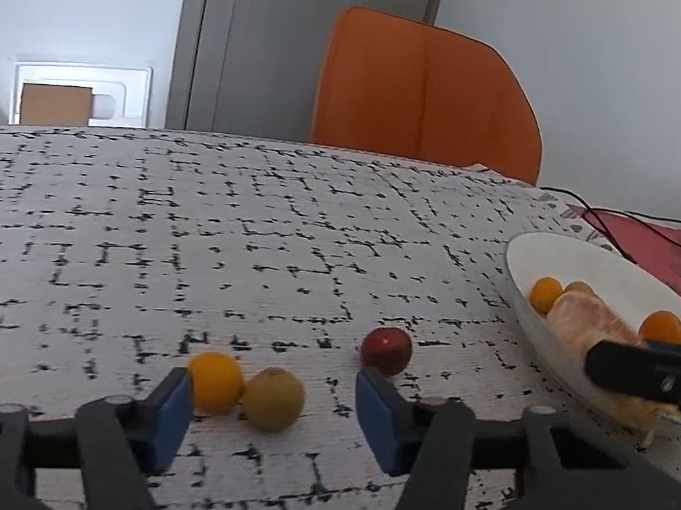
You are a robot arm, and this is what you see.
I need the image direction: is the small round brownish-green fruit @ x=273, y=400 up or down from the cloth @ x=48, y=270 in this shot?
down

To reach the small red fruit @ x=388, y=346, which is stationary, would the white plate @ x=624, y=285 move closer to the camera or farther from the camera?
closer

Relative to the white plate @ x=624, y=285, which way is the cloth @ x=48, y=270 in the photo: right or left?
left

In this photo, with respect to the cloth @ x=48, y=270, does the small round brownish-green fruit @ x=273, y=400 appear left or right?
right

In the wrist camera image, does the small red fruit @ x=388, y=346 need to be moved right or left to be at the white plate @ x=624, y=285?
right

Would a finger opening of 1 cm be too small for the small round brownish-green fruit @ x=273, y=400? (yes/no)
yes

